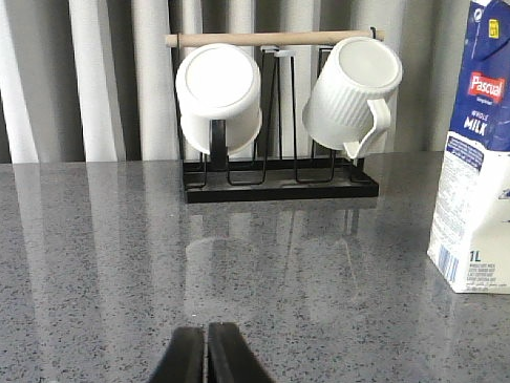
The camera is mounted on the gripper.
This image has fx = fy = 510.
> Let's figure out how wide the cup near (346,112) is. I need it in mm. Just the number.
82
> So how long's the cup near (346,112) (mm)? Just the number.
119
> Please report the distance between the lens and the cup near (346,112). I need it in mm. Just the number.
533
